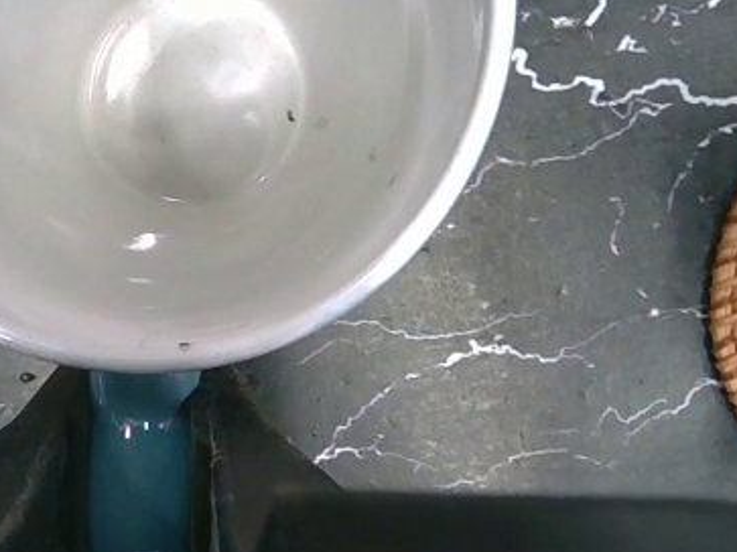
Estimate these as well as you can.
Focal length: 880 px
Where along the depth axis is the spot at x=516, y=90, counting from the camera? Approximately 21.1 cm
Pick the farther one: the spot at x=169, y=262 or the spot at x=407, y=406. The spot at x=407, y=406
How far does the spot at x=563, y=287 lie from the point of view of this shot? Approximately 21.7 cm
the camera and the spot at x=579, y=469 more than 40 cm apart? Nope
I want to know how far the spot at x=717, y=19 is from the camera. Approximately 21.3 cm
